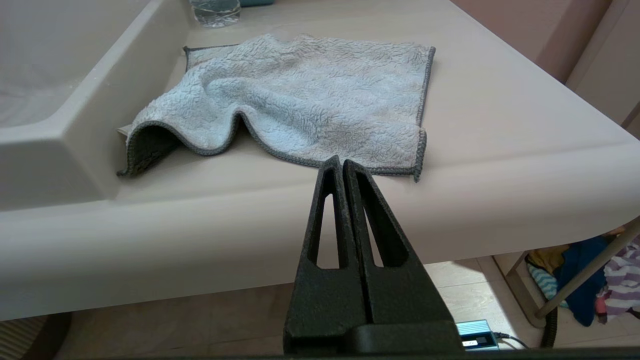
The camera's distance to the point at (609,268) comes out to 33.5 in.
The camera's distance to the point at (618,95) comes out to 22.3 in.
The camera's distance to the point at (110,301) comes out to 8.7 in.
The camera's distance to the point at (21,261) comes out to 7.6 in.
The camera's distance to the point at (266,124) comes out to 9.9 in.
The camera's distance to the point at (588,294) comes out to 33.4 in.
